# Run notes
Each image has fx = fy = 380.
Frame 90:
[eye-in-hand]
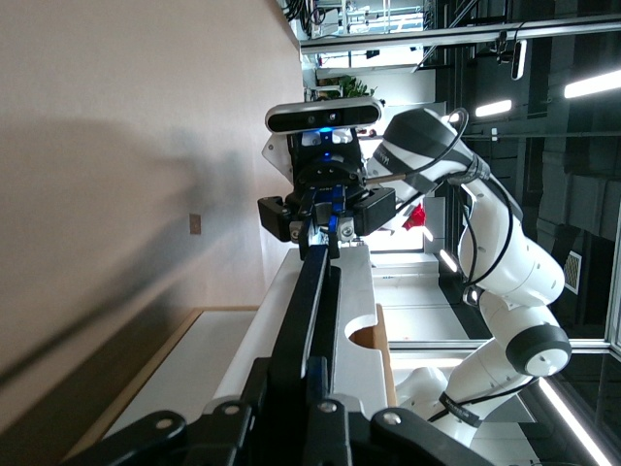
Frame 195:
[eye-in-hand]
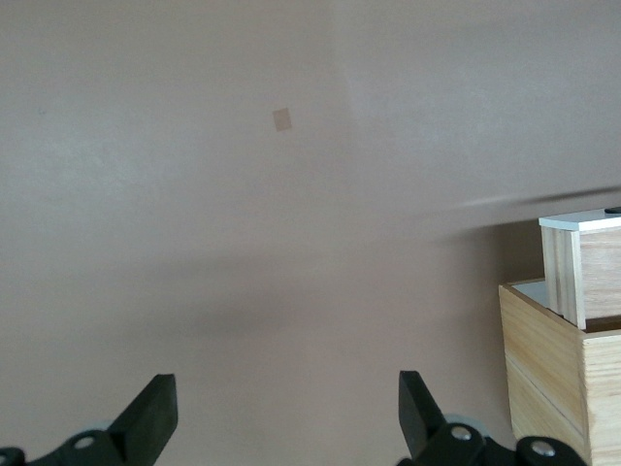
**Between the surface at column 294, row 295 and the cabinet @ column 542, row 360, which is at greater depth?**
The surface at column 294, row 295 is farther.

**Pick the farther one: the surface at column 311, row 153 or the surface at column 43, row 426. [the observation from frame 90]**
That would be the surface at column 311, row 153.

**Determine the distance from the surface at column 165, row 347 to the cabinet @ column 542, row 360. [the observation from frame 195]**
Straight line: 55.5 centimeters.

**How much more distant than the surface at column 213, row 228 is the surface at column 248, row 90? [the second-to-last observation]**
About 19.0 centimeters.

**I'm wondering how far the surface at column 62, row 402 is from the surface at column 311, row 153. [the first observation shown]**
26.9 centimeters

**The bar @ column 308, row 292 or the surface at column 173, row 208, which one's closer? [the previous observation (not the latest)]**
The bar @ column 308, row 292 is in front.

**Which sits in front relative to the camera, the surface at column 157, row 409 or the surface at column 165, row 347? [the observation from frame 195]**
Looks like the surface at column 157, row 409.

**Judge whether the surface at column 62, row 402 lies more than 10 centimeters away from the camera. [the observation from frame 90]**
Yes.

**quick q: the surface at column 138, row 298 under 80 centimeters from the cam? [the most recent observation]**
Yes.

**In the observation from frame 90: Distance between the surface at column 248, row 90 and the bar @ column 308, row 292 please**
Roughly 57.6 centimeters.

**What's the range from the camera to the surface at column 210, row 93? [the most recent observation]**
The camera is 55.4 centimeters from the surface at column 210, row 93.

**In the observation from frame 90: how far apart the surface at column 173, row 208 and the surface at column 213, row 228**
Straight line: 10.8 centimeters.

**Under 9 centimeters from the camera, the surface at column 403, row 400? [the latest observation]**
No.

